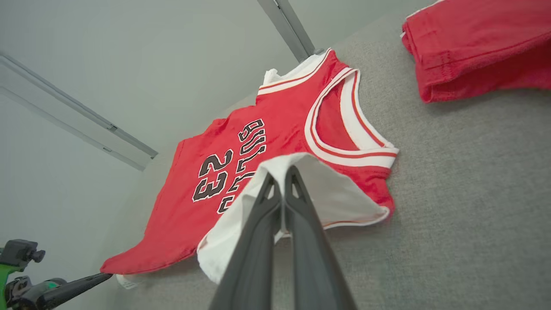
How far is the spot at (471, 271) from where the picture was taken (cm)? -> Approximately 11.9 cm.
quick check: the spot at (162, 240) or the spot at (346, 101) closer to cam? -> The spot at (346, 101).
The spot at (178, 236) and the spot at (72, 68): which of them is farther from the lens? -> The spot at (72, 68).
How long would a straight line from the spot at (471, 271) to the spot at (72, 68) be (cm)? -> Approximately 122.4 cm.
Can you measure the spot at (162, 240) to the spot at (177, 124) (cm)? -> Approximately 77.6 cm.
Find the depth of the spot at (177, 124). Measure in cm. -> Approximately 99.4 cm.
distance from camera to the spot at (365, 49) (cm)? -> Approximately 30.1 cm.
